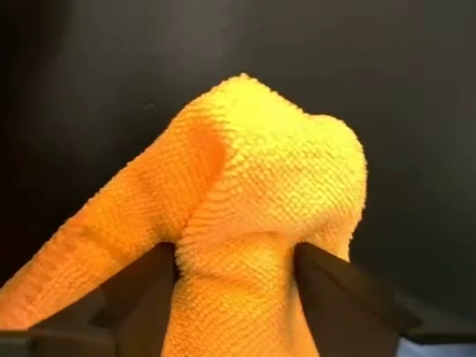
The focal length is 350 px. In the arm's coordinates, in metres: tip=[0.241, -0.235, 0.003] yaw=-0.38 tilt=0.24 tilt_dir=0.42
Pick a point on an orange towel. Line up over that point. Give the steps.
Orange towel: pixel (231, 290)
Going straight down, the gripper lands at: (234, 258)
Offset right in the image ≈ -0.004 m
Offset up in the image ≈ -0.005 m
Image right, in the arm's axes = (cos(yaw), sin(yaw)) = (cos(-0.38), sin(-0.38)) = (0.929, -0.371)
Image up, in the arm's axes = (-sin(yaw), cos(yaw)) = (0.371, 0.929)
Move = offset right × image right + offset up × image up = -0.004 × (0.929, -0.371) + (-0.005) × (0.371, 0.929) = (-0.006, -0.003) m
Target = tip + move = (0.241, -0.235) + (-0.006, -0.003) = (0.235, -0.238) m
Length of the move = √((-0.006)² + (-0.003)²) = 0.007 m
Lined up before the move (within 0.02 m)? 0.007 < 0.02, so yes
